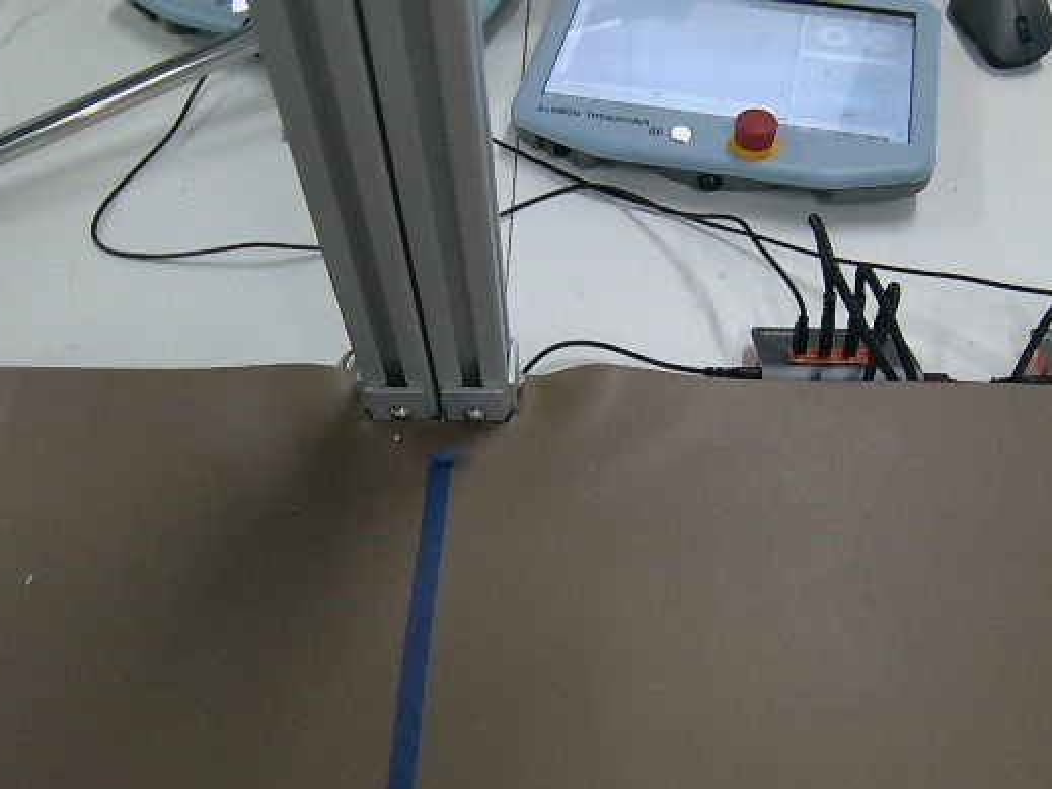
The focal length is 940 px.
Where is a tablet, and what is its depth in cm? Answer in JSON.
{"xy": [718, 92], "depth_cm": 68.3}
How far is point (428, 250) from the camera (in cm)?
33.6
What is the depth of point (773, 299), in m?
0.612
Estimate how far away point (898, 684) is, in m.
0.364
